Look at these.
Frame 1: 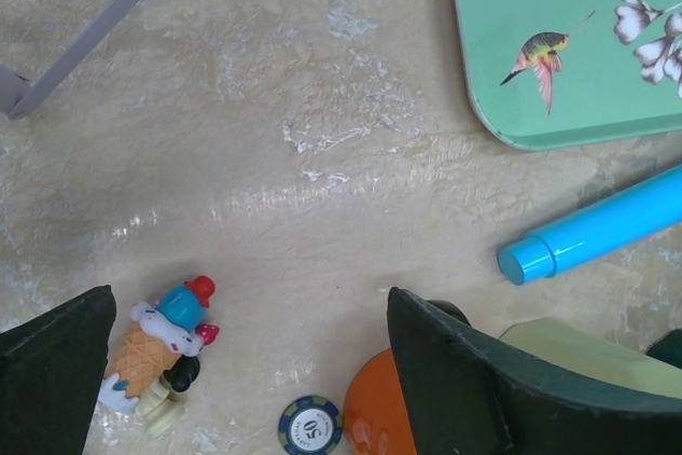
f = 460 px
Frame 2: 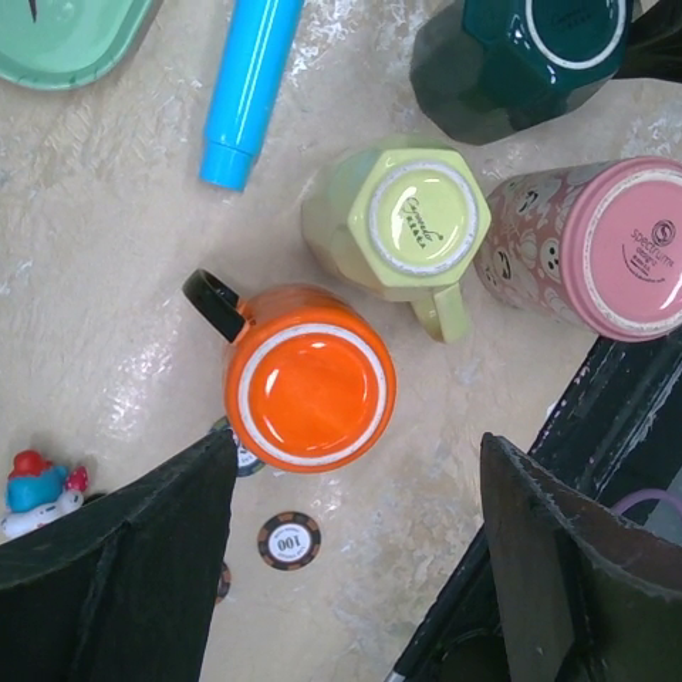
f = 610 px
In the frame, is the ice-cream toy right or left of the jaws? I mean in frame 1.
Left
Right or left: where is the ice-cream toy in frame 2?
Left
